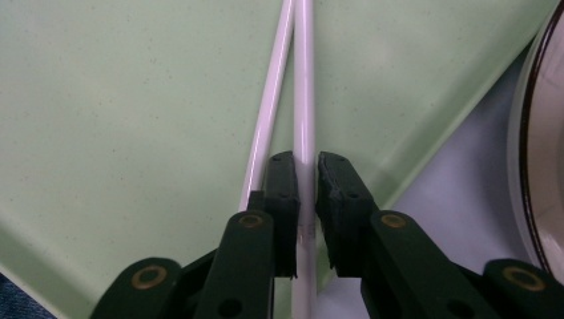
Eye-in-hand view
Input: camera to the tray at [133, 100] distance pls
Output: 0.120 metres
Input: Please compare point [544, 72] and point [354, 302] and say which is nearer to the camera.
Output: point [544, 72]
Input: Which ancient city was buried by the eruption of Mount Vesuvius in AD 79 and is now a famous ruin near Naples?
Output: Pompeii
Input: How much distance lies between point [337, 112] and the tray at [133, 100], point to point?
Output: 0.084 metres
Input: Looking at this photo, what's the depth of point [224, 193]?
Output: 0.118 metres
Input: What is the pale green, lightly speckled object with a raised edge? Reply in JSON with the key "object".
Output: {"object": "tray"}
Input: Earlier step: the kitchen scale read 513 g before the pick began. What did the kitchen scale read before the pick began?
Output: The kitchen scale read 513 g.
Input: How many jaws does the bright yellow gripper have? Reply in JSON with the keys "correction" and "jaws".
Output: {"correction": "The gripper is black, not bright yellow.", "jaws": 2}
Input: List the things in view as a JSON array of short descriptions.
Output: ["black gripper jaws", "two thin pale pink sticks", "pale green tray", "round object with a dark line near its rim"]
